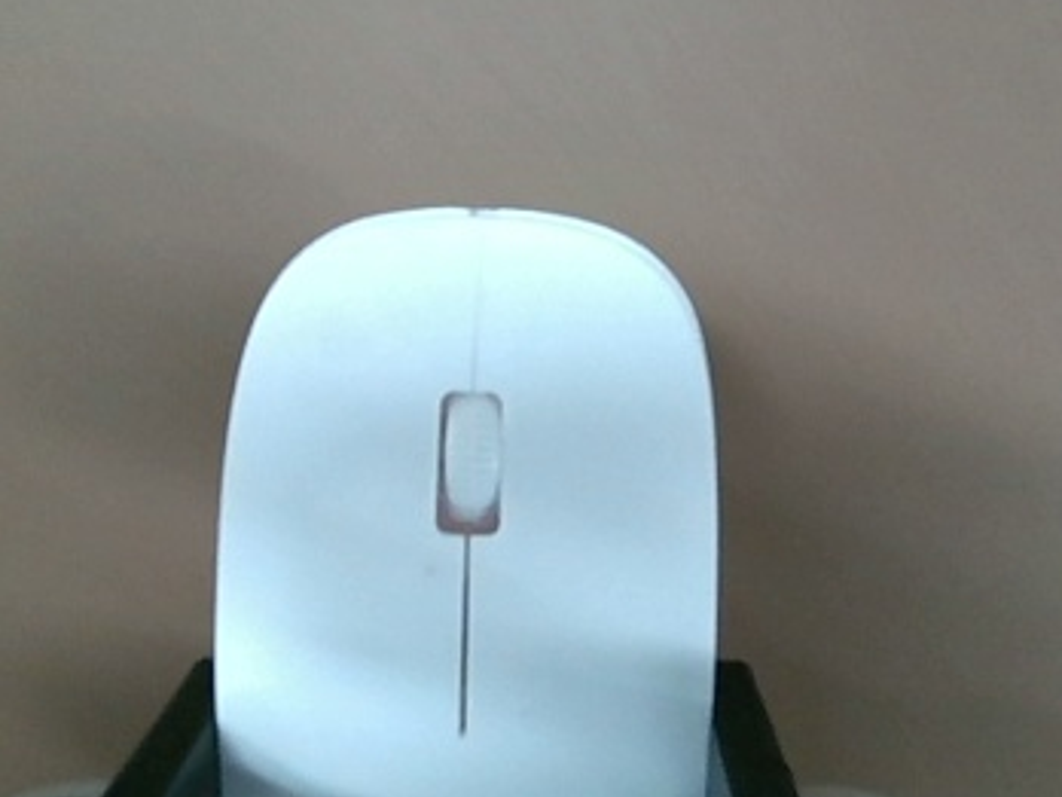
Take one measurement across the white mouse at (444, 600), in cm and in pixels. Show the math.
Actual span ~ 5.7 cm
Edge pixels: (218, 600), (715, 600)
Span in the image = 715 - 218 = 497 px
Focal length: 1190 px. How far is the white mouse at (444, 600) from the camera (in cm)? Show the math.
Distance from the camera = focal length * actual span / span in the image = 1190 * 5.7 / 497 = 13.6 cm
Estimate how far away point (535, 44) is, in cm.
19.5
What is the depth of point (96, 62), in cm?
19.6
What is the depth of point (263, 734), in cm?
13.6
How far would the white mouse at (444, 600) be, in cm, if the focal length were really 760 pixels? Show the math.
Distance from the camera = focal length * actual span / span in the image = 760 * 5.7 / 497 = 8.7 cm
